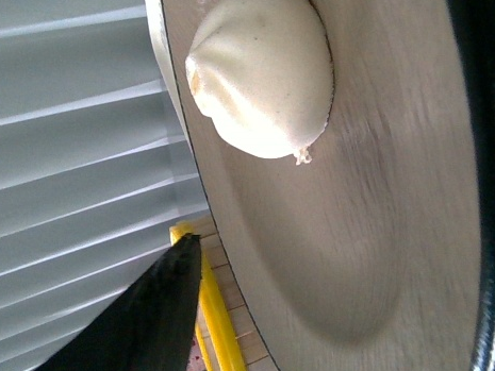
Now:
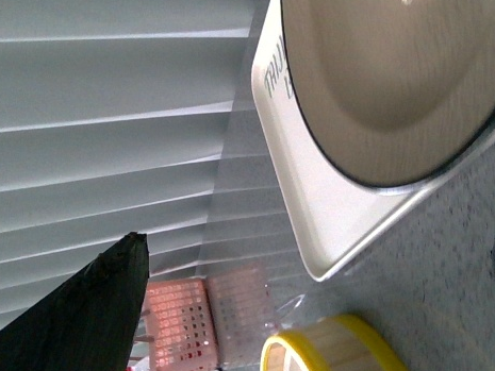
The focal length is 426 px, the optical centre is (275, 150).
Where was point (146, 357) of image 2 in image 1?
hidden
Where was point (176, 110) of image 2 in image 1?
[106, 93]
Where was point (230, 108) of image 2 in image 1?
[160, 88]
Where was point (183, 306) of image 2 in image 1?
hidden
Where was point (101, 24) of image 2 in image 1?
[12, 16]
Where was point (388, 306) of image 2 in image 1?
hidden
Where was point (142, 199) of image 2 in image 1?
[105, 195]
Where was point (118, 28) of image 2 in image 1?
[28, 17]
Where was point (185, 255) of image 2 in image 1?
hidden
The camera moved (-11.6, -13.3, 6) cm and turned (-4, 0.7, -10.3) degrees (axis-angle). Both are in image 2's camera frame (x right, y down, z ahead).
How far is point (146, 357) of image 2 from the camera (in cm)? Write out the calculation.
In image 1: hidden, so can't triangulate
Estimated depth ≈ 101.5 cm
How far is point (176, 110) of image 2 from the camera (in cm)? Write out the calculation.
In image 1: (106, 93)
Lens distortion: small
Without the rotation = (106, 93) rotated by (4, -0.7, 10.3) degrees = (113, 32)
Parallax in y = 32 - 110 = -78 px
Pixels from centre = 32 - 150 = -118 px
Depth = (focal length × move down - pixels from centre × move ahead) / parallax = (426 × (-13.3) - (-118) × 6) / (-78) = (-5665.8 - (-708)) / (-78) = -4957.8 / (-78) = 63.6 cm
